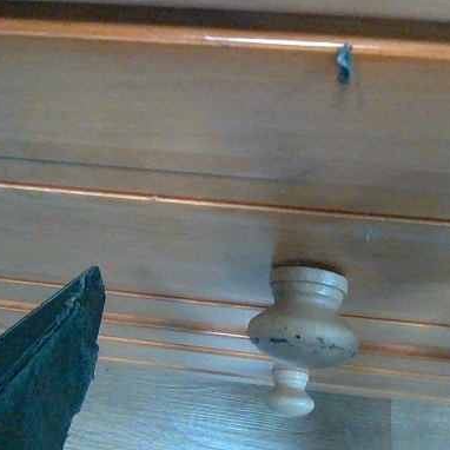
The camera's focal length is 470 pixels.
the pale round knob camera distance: 9.4 cm
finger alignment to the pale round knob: Right by 0.3 cm, then down by 0.4 cm
